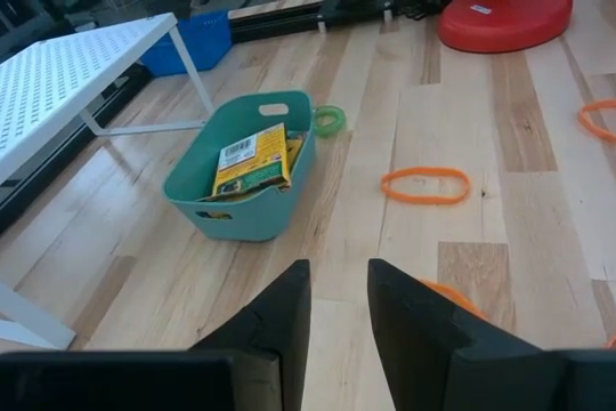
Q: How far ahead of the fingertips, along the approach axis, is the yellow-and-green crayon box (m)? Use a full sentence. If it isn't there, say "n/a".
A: Measured along the approach axis, the fingertips are short of the yellow-and-green crayon box by 0.223m.
